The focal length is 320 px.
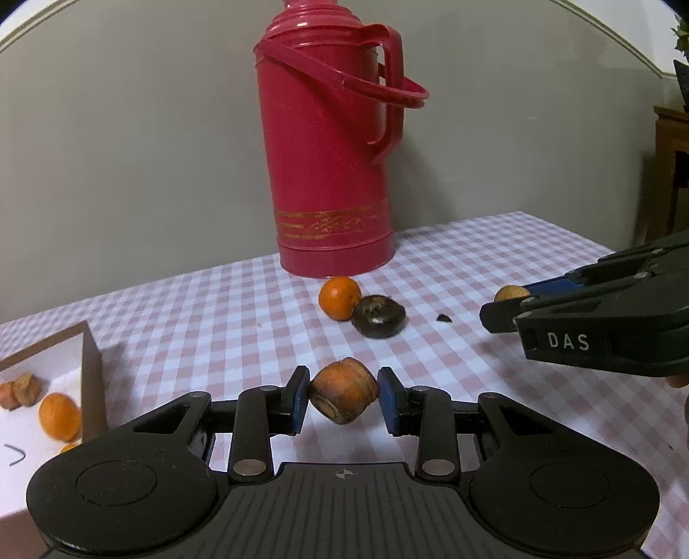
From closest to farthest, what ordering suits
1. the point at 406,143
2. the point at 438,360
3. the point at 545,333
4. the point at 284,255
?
the point at 545,333, the point at 438,360, the point at 284,255, the point at 406,143

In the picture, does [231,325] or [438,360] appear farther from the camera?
[231,325]

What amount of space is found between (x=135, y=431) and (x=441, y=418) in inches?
3.39

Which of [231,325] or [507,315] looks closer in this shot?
[507,315]

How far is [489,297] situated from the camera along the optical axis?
0.305 m

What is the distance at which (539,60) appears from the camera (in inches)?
17.41

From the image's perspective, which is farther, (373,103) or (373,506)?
(373,103)

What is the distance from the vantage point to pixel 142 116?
0.348 m

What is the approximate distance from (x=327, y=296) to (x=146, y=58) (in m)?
0.448

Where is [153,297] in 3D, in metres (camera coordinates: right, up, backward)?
(-0.253, 0.000, -0.375)

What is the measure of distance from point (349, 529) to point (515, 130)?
67.4 centimetres

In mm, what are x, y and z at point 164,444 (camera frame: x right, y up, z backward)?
(-44, -36, -63)

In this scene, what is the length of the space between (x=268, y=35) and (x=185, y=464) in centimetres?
38.4

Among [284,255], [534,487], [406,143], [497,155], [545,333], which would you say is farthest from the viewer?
[497,155]

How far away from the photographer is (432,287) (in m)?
0.333

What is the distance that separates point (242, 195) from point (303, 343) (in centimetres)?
28.5

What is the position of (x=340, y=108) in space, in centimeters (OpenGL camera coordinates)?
(-0.4, 19.1, -28.6)

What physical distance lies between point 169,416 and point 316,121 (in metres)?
0.303

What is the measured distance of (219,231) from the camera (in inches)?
18.13

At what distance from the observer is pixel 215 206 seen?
44.2 centimetres

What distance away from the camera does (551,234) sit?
1.479ft

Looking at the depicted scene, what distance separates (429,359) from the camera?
0.776 ft

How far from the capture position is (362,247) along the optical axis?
14.52 inches
